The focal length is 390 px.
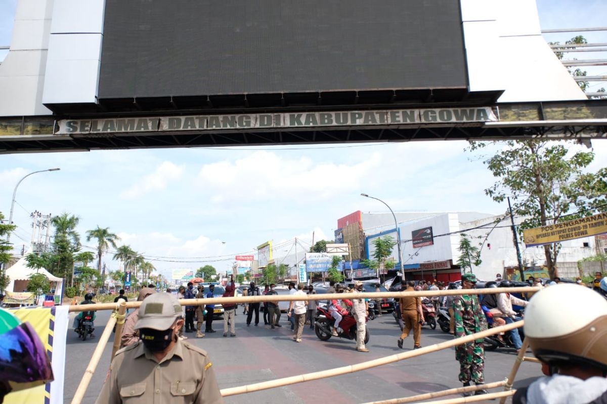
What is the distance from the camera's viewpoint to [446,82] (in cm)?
940

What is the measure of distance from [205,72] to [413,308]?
7717 mm

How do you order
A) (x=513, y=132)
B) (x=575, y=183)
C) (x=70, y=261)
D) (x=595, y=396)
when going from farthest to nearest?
(x=70, y=261), (x=575, y=183), (x=513, y=132), (x=595, y=396)

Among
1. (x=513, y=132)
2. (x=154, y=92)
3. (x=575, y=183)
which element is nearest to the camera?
(x=154, y=92)

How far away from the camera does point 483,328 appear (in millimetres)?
6395

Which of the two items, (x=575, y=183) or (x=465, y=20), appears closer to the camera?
(x=465, y=20)

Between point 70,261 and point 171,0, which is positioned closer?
point 171,0

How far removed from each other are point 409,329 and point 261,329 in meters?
6.41

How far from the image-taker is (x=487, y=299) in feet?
33.2

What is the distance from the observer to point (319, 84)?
30.9 feet

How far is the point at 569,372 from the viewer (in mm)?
1434

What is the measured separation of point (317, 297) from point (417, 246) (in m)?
41.4

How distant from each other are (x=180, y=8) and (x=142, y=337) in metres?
9.65

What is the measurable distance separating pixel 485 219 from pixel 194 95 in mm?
36492

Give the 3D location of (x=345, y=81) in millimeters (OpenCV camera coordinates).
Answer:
(1020, -2924, 9438)

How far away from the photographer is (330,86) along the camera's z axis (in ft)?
30.9

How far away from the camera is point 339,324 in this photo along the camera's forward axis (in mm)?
11094

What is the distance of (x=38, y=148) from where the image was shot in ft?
36.5

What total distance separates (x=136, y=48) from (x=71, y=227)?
3772cm

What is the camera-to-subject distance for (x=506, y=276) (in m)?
37.2

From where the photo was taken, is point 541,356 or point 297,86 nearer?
point 541,356

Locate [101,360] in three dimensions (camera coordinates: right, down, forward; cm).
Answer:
(-459, 360, 888)

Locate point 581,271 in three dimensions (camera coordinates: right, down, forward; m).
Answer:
(21.94, 5.48, 30.80)
